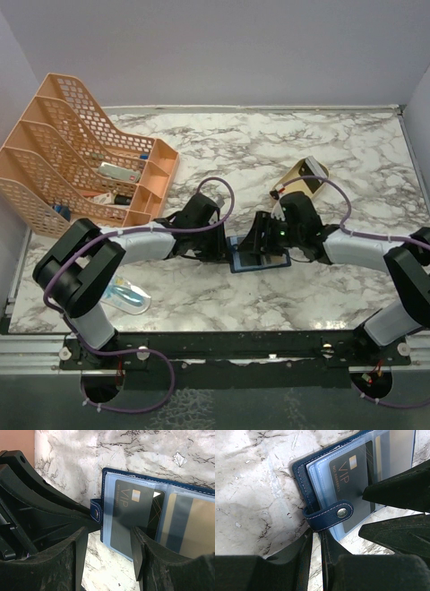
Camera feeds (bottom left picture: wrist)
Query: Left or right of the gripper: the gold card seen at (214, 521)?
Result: right
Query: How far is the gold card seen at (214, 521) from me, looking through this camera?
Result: 0.108 metres
